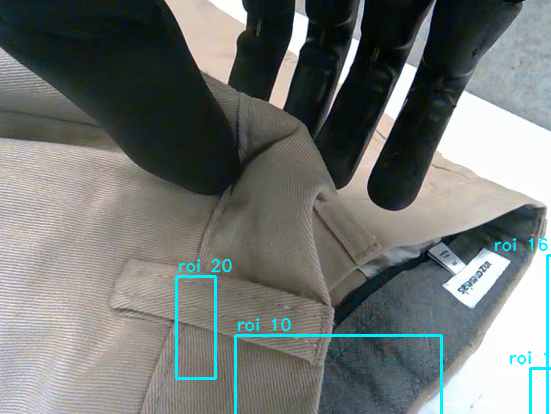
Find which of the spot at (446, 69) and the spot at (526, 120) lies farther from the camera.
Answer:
the spot at (526, 120)
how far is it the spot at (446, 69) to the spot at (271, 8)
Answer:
around 6.4cm
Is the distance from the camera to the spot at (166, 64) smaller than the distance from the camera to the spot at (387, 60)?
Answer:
yes
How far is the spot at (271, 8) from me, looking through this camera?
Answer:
around 13.2cm
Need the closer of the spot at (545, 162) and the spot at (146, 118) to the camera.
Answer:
the spot at (146, 118)
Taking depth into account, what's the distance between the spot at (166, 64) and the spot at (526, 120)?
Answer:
around 63.4cm
